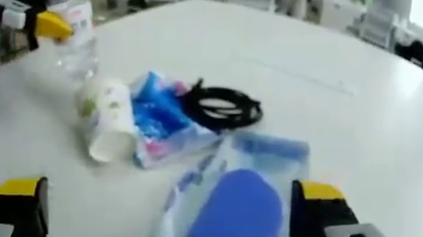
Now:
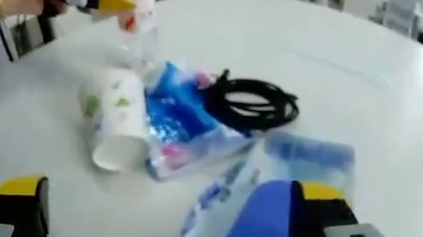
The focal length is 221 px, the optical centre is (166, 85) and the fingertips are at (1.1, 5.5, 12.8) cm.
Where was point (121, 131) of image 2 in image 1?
[114, 128]
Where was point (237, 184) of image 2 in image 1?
[209, 172]
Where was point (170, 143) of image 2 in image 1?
[153, 139]
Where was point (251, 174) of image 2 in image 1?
[220, 164]
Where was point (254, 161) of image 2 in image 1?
[223, 154]
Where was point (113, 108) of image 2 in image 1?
[107, 109]
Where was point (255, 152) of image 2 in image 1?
[223, 147]
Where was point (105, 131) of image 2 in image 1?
[101, 128]
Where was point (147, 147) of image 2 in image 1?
[135, 142]
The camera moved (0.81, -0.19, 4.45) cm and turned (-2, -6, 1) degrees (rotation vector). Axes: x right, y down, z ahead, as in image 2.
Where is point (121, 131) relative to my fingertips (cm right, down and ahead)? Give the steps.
In image 1: (114, 128)
Lens distortion: too large to triangulate
Depth by eye ~ 16.9 cm
Right of the camera = (x - centre x) * depth / focal length = (121 - 166) * 16.9 / 221 = -3.4 cm
Down from the camera = (y - centre y) * depth / focal length = (131 - 85) * 16.9 / 221 = 3.5 cm
Offset = (right, down, depth) - fingertips = (-3.4, 3.5, 16.9) - (1.1, 5.5, 12.8) = (-4.5, -2.0, 4.1) cm
Between the fingers? no
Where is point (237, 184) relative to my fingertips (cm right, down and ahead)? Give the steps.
In image 1: (209, 172)
Lens distortion: too large to triangulate
Depth by eye ~ 16.4 cm
Right of the camera ~ 6.0 cm
Down from the camera ~ 8.3 cm
Offset = (right, down, depth) - fingertips = (6.0, 8.3, 16.4) - (1.1, 5.5, 12.8) = (4.9, 2.8, 3.6) cm
Between the fingers? no
